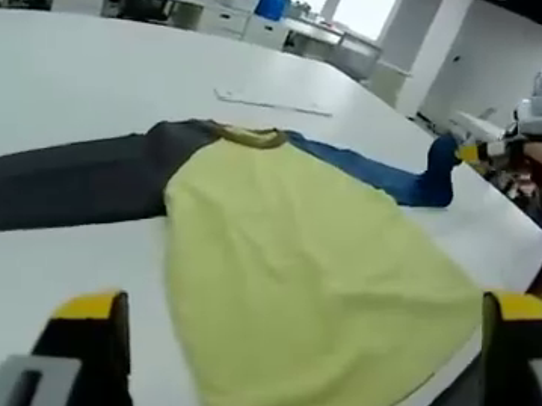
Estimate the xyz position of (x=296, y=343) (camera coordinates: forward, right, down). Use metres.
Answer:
(0.240, 0.018, 0.114)

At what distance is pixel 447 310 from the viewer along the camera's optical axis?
1.033 feet

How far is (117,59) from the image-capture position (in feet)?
1.892

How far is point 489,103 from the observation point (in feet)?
13.017

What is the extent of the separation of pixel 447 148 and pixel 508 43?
5.115m

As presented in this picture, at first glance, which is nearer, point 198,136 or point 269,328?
point 269,328

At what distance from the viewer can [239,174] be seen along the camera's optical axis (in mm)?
397

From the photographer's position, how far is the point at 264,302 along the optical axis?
26.2 centimetres

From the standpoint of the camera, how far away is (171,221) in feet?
0.959

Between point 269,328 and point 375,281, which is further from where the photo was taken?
point 375,281

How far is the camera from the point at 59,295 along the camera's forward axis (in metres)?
0.196

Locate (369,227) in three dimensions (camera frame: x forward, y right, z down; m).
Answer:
(0.401, 0.127, 0.033)

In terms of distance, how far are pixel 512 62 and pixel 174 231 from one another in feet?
17.828

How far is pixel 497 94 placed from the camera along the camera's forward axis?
12.565ft

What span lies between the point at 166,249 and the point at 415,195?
0.437m

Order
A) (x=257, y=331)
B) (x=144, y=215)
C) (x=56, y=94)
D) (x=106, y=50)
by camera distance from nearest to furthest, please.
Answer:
1. (x=257, y=331)
2. (x=144, y=215)
3. (x=56, y=94)
4. (x=106, y=50)

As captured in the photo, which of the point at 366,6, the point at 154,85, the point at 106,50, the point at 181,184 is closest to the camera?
the point at 181,184

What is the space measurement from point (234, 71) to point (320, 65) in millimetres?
629

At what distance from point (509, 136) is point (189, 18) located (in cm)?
263.2

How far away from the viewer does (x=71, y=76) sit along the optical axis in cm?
45.3

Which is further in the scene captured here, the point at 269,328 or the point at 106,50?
the point at 106,50

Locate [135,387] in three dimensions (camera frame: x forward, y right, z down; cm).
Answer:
(17.0, -9.1, 12.3)

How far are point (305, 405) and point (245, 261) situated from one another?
0.140 meters
